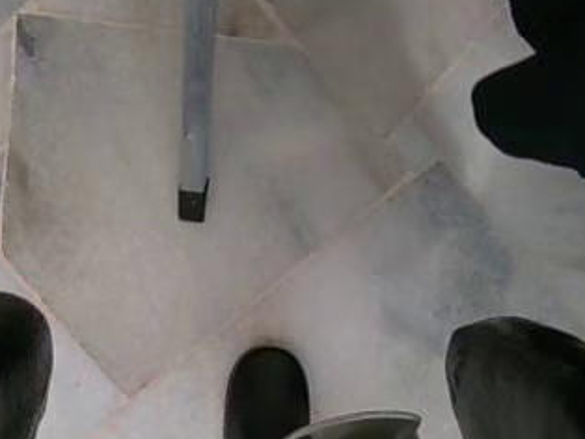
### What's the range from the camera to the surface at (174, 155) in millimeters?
634 millimeters

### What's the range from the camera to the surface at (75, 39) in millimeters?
639 millimeters

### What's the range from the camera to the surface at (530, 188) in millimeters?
662 millimeters

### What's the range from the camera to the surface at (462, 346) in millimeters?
103 millimeters

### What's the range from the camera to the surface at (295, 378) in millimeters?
610 millimeters

